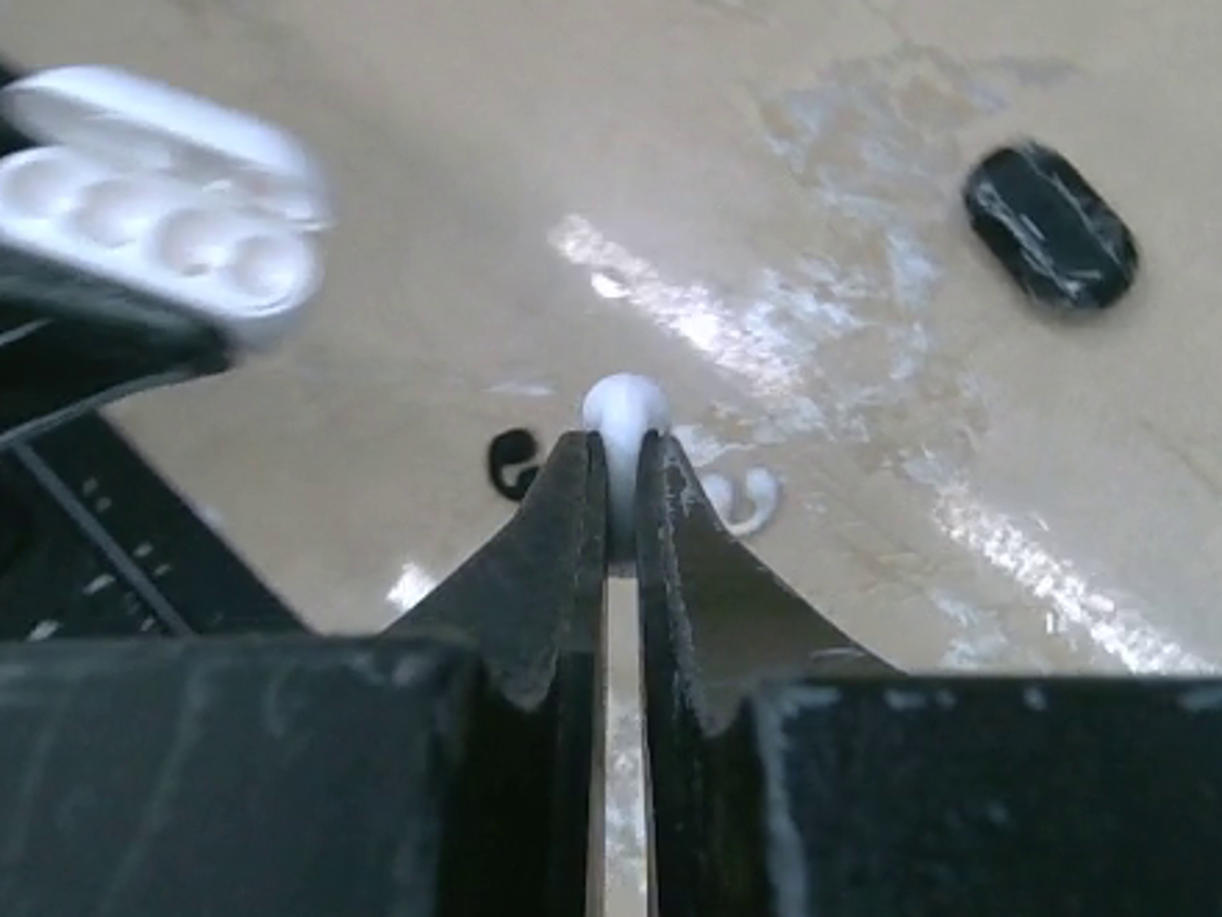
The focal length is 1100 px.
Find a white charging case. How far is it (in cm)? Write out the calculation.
Position in the image: (159, 190)
Endpoints: (120, 282), (197, 97)
Span in the image = √((197 - 120)² + (282 - 97)²) = 200 px
Real span ≈ 3.9 cm
Depth = focal length · real span / span in the image = 1100 · 3.9 / 200 = 21.4 cm
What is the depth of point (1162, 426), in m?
0.35
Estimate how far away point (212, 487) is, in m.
0.43
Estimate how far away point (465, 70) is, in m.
0.47
